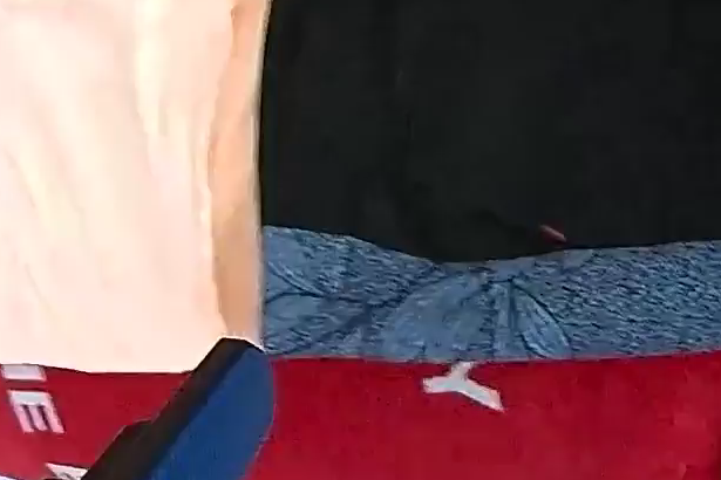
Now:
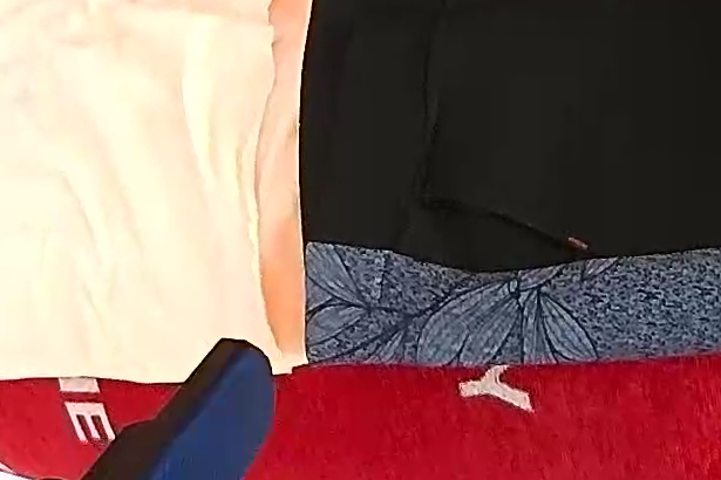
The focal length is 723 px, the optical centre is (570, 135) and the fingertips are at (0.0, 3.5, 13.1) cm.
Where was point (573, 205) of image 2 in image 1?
[546, 193]
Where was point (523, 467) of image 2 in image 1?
[488, 466]
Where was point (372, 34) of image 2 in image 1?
[333, 4]
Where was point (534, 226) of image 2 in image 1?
[505, 214]
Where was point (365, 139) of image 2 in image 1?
[327, 117]
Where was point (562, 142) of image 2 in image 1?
[538, 125]
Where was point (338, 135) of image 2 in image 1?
[296, 111]
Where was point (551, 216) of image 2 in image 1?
[524, 204]
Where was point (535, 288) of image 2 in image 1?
[508, 280]
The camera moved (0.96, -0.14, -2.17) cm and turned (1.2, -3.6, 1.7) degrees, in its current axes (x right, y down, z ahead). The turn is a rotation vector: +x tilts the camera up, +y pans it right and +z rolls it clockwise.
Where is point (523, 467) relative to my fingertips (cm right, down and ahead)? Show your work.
Same point in image 1: (488, 466)
Lens distortion: too large to triangulate
Estimated depth: about 33.6 cm
Right of the camera: about -2.4 cm
Down from the camera: about 16.7 cm
From the fingertips = (right, down, depth) - fingertips = (-2.4, 16.7, 33.6) - (0.0, 3.5, 13.1) = (-2.4, 13.2, 20.5) cm
Between the fingers? no
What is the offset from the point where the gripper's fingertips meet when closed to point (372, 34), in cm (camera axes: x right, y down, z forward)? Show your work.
Same point in image 1: (333, 4)
Lens distortion: too large to triangulate
Estimated depth: about 35.7 cm
Right of the camera: about -10.1 cm
Down from the camera: about -5.2 cm
From the fingertips = (right, down, depth) - fingertips = (-10.1, -5.2, 35.7) - (0.0, 3.5, 13.1) = (-10.1, -8.7, 22.6) cm
Between the fingers? no
